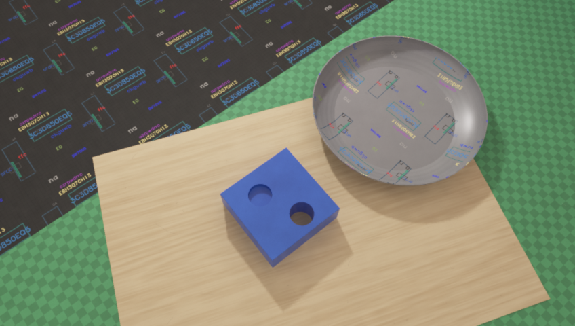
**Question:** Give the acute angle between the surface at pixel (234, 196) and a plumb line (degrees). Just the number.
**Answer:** 90

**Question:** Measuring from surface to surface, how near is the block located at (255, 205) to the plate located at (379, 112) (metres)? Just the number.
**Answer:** 0.044

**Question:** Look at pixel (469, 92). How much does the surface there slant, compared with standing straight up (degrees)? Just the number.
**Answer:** 45

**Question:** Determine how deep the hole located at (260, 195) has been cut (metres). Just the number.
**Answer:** 0.008

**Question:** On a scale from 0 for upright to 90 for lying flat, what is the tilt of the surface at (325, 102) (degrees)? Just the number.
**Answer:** 58

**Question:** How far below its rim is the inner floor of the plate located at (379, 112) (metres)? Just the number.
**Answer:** 0.030

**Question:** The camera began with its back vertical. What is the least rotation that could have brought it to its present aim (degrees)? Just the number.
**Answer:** 65

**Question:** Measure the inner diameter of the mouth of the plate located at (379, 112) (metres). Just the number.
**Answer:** 0.235

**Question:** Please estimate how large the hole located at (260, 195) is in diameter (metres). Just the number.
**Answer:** 0.029

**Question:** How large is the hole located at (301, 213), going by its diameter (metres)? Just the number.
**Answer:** 0.030

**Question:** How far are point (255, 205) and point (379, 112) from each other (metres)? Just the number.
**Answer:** 0.228

